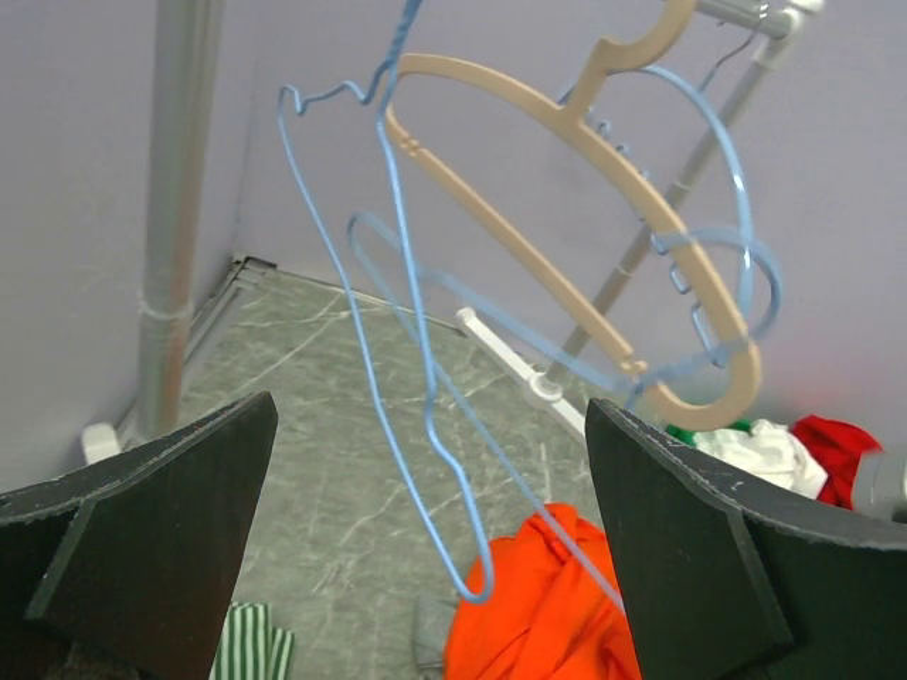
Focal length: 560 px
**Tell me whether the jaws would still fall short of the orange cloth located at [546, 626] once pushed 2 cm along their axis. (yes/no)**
Yes.

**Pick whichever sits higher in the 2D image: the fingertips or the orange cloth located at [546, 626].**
The fingertips.

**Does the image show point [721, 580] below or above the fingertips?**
Below.

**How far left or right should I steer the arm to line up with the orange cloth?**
9.4 cm to the right.

